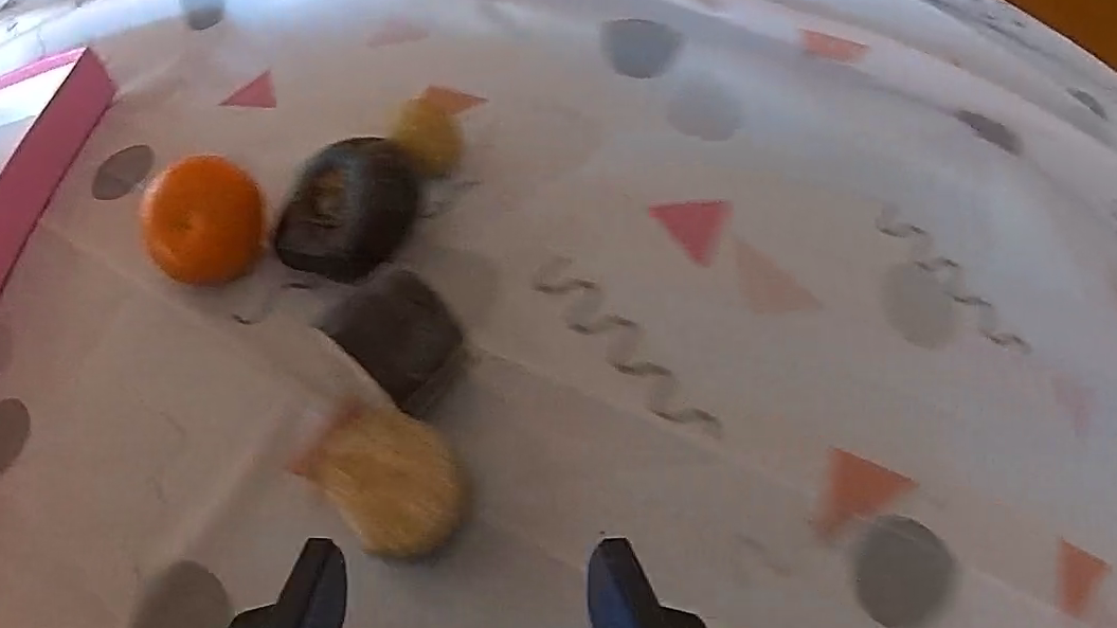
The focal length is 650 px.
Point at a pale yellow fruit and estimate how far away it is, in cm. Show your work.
Pixel: (388, 470)
Endpoints: (350, 421), (441, 543)
Apparent size = √((441 − 350)² + (543 − 421)²) = 152 px
Actual size ≈ 3.4 cm
Depth = focal length × actual size / apparent size = 650 × 3.4 / 152 = 14.5 cm
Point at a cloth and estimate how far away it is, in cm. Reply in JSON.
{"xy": [841, 293], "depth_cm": 17.2}
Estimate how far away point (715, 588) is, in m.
0.142
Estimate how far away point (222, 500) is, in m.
0.169
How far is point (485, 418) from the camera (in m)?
0.171
